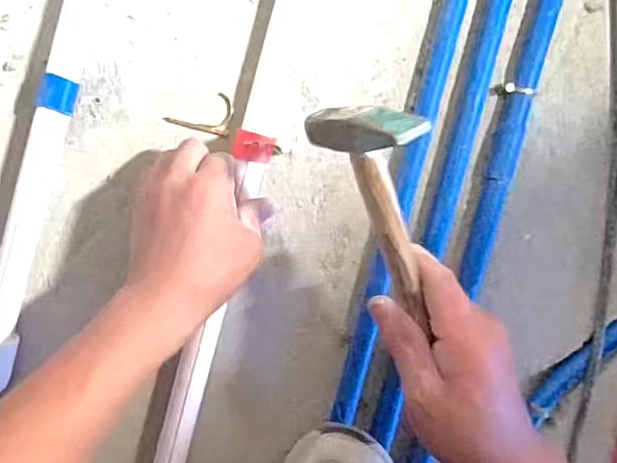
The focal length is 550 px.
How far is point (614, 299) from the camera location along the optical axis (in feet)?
1.751

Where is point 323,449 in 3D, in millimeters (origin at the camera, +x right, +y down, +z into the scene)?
(10, 168, 446)

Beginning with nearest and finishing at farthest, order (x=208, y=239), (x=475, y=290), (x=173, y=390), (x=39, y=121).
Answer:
1. (x=208, y=239)
2. (x=39, y=121)
3. (x=173, y=390)
4. (x=475, y=290)

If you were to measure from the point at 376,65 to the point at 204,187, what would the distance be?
20.6cm

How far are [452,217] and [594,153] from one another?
0.475 ft

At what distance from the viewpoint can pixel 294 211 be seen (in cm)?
47.4

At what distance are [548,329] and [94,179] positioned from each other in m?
0.424

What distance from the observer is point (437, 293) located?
0.352 m

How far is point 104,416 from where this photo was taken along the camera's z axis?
318 millimetres

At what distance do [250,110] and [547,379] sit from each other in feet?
1.197

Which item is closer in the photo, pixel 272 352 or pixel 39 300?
pixel 39 300

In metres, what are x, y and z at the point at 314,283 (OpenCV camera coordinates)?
(0.004, 0.044, 0.485)

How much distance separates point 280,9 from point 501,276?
0.307 m

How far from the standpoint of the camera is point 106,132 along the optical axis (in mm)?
435

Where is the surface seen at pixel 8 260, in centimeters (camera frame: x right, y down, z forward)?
(-23.1, 2.2, 40.6)

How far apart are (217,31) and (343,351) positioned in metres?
0.293

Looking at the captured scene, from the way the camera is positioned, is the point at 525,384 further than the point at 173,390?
Yes

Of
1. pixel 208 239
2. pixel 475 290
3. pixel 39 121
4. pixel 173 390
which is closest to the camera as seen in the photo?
pixel 208 239

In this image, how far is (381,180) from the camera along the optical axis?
1.103 feet

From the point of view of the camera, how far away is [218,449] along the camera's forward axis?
1.557 ft

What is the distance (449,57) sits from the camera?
1.521 ft

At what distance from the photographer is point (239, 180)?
1.408 ft

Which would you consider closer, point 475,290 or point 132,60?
point 132,60
